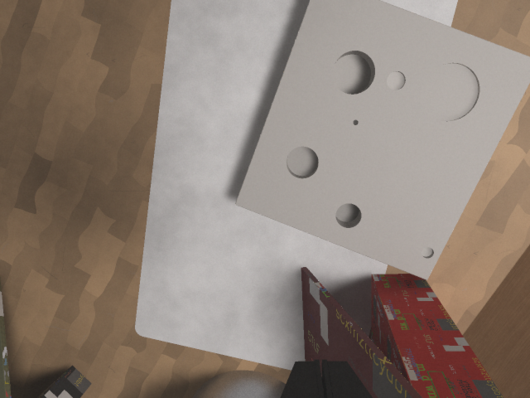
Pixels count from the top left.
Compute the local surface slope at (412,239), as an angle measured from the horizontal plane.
0°
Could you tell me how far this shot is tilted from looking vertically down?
14°
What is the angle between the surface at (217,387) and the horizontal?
84°
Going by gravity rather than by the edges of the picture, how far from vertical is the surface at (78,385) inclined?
0°
